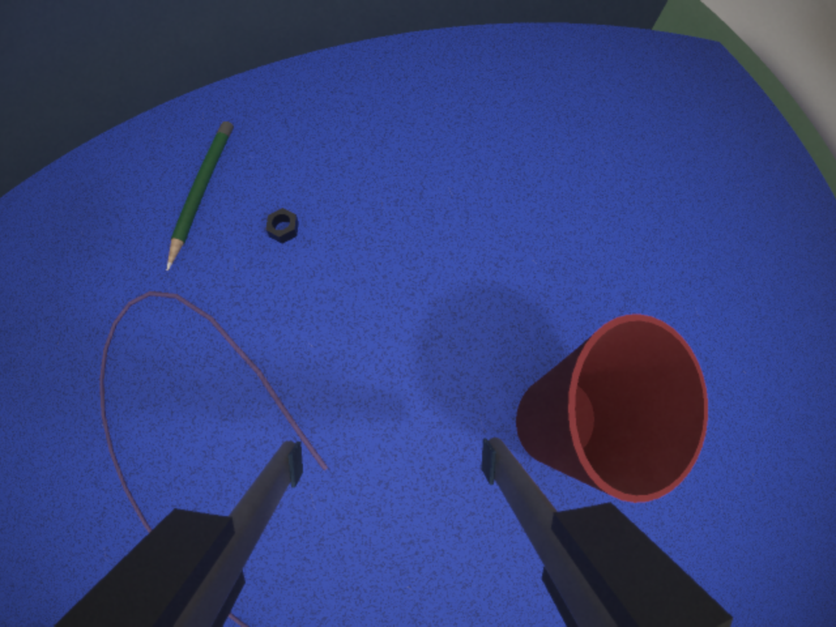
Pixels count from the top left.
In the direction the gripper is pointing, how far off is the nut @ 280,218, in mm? 99 mm
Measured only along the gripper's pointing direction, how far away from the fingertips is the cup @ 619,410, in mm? 42 mm
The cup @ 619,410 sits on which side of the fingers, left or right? Right
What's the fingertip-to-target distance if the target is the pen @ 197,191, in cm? 22.3 cm
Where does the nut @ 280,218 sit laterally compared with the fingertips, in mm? Left 74 mm
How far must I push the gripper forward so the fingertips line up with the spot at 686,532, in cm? 4.0 cm
